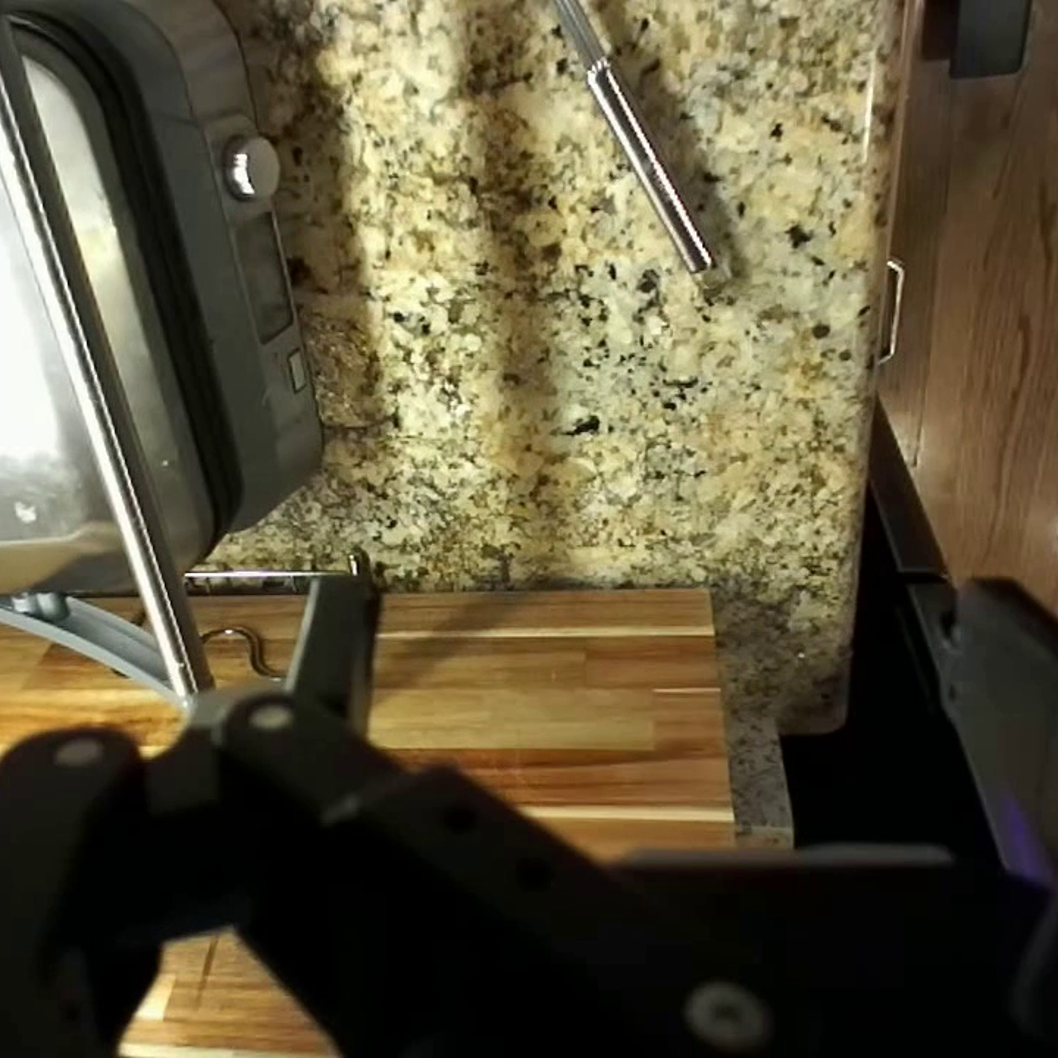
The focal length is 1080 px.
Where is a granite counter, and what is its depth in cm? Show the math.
Position in the image: (547, 325)
Opposite edges: (319, 403), (867, 414)
Apparent span = √((867 − 319)² + (414 − 403)²) = 548 px
Physical span ≈ 32.7 cm
Depth = focal length × physical span / apparent span = 1080 × 32.7 / 548 = 64.4 cm
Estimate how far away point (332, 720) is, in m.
0.117
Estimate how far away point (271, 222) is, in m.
0.577
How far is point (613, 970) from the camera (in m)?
0.072
